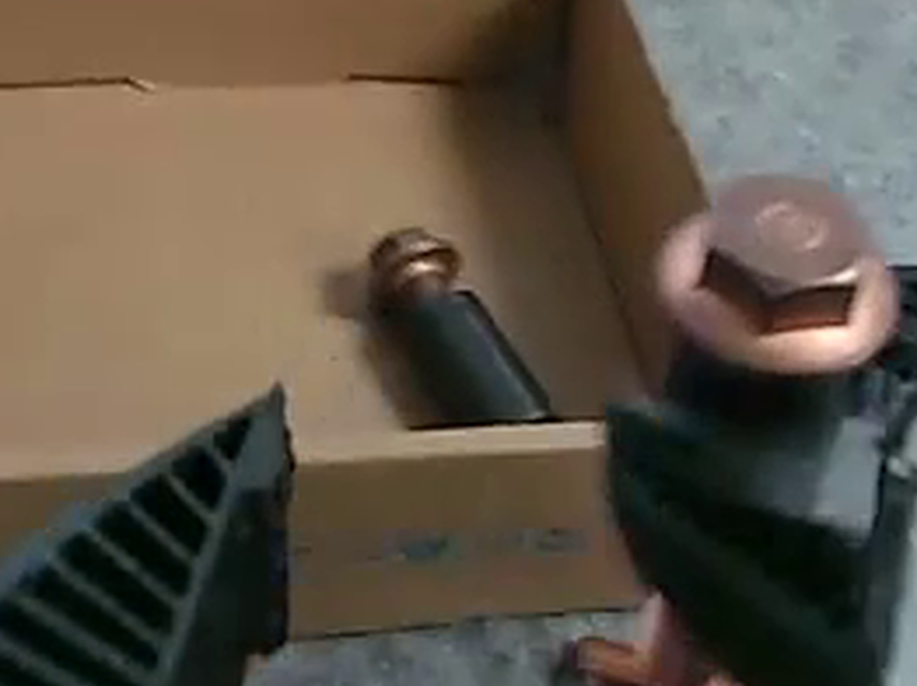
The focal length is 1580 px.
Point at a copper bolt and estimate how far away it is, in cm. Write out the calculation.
Location: (775, 281)
Edge pixels: (712, 210), (854, 365)
Span in the image = sqrt((854 - 712)**2 + (365 - 210)**2) = 210 px
Physical span ~ 1.8 cm
Distance = focal length * physical span / span in the image = 1580 * 1.8 / 210 = 13.5 cm
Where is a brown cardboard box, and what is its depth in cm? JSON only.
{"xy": [145, 113], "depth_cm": 36.7}
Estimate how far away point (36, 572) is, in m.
0.105
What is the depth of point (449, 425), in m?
0.303
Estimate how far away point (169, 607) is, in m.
0.105
